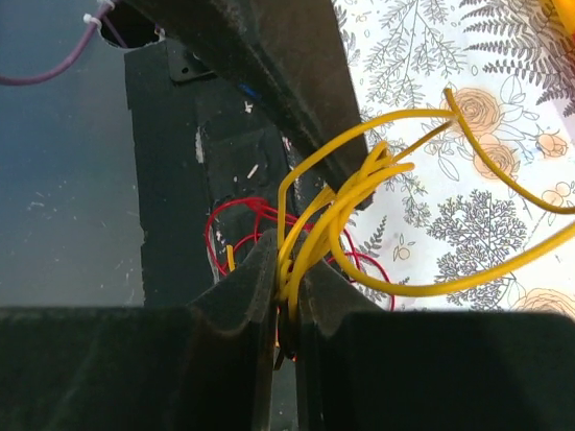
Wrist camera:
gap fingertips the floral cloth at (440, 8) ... 27.6 cm
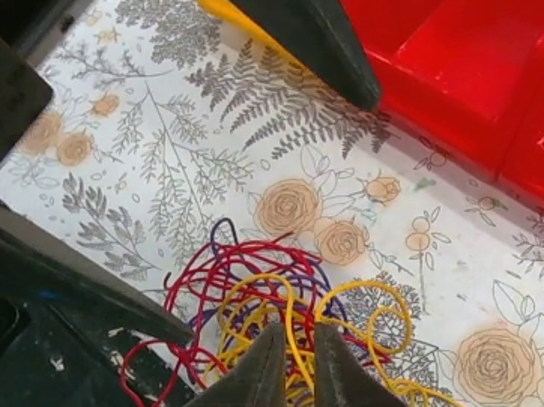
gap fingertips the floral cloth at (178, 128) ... 28.5 cm
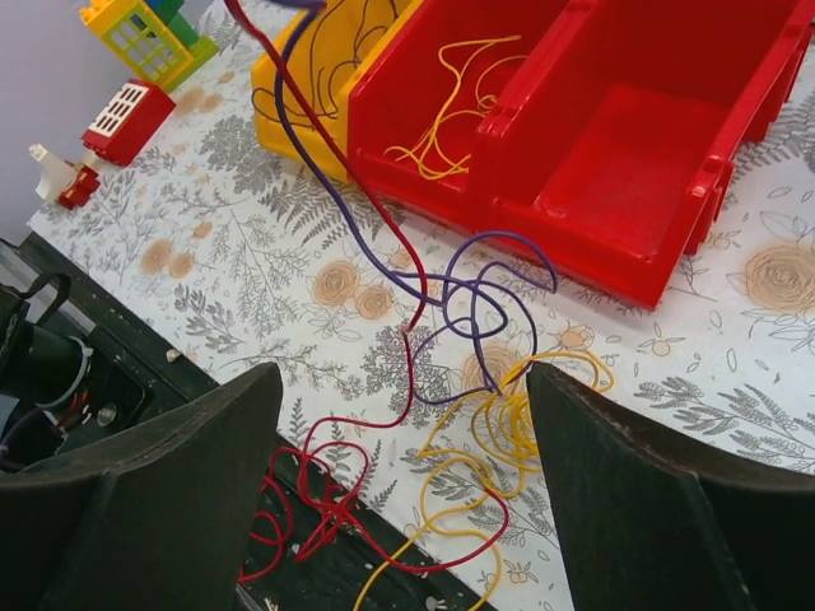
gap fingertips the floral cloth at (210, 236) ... 38.0 cm
